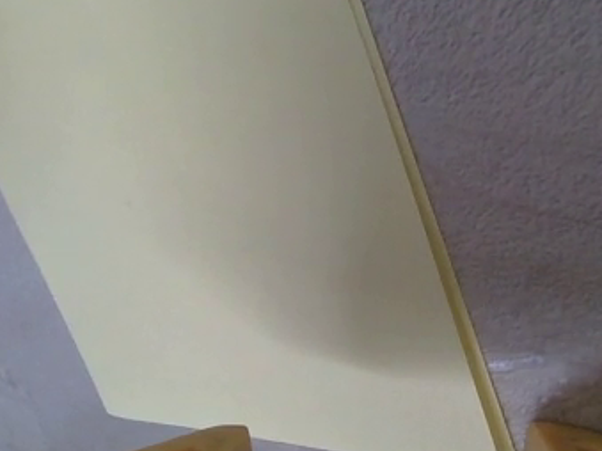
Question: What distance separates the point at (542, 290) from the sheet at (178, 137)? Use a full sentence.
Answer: The vector from the point at (542, 290) to the sheet at (178, 137) has a length of 5.7 centimeters.

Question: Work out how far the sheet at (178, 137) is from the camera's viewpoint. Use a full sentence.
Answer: From the viewpoint of this photo, the sheet at (178, 137) is 10.6 centimeters away.

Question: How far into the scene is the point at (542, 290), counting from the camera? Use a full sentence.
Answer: Seen from the camera, the point at (542, 290) lies at a depth of 7.8 centimeters.

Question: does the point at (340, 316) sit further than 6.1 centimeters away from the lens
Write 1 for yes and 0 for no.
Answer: 1

